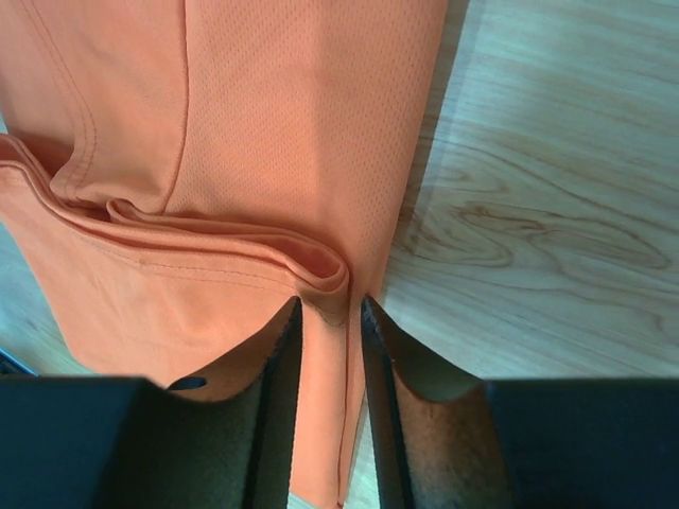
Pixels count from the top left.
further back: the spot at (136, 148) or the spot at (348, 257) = spot at (136, 148)
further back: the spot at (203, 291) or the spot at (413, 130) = spot at (203, 291)
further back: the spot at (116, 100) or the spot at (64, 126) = spot at (64, 126)
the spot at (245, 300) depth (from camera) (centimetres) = 17.6
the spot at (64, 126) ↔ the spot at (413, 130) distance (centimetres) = 17.0
